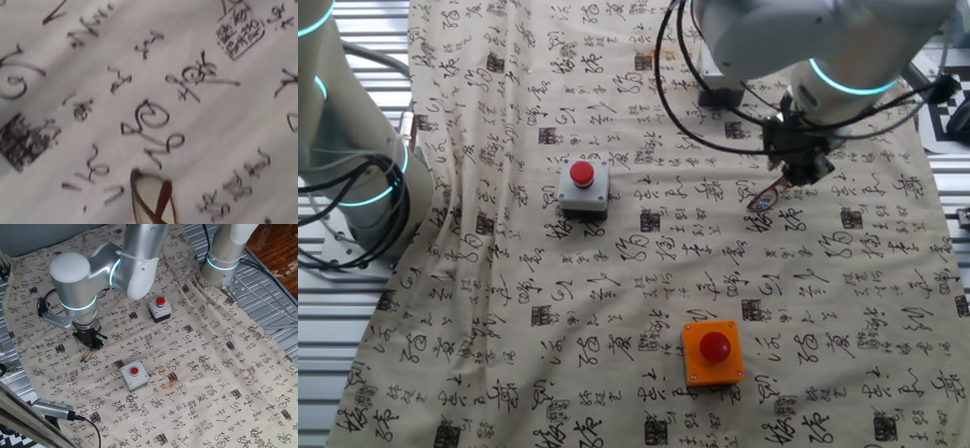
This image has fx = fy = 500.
Question: How far is pixel (238, 90) from me, looking through this camera, in m? Reply in plain English.
Answer: The depth is 0.329 m.

Question: What distance separates pixel (41, 199) from the camera, in m? Reply in plain English.
Answer: About 0.346 m from the camera.

Question: Give the 3D distance separating pixel (279, 171) and pixel (0, 209). Report lengths in m. Reply in plain English.
Answer: About 0.190 m, straight-line.

Question: Tell me the distance from the viewpoint to pixel (16, 167). Report lengths in m. Reply in plain English.
Answer: It's roughly 0.349 m from the lens.

